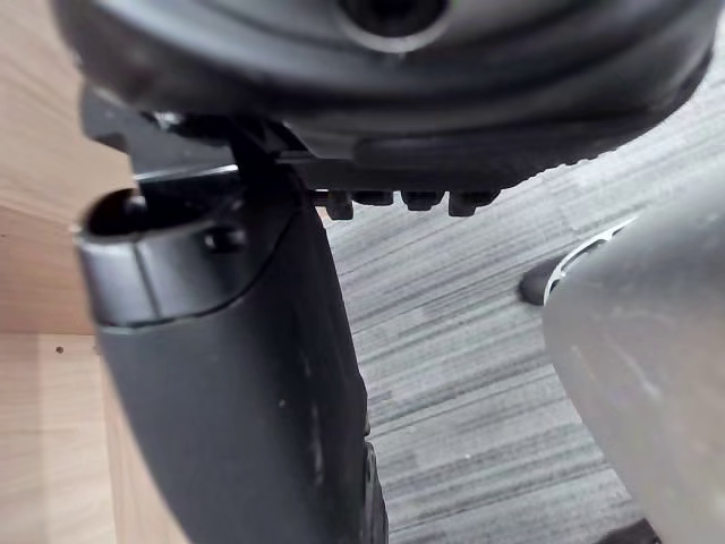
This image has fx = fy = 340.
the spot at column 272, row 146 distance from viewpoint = 56 millimeters
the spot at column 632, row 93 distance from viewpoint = 49 millimeters
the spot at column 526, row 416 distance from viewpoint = 526 millimeters
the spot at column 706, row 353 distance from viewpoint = 121 millimeters
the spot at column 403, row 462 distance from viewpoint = 573 millimeters
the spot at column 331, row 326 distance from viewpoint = 73 millimeters
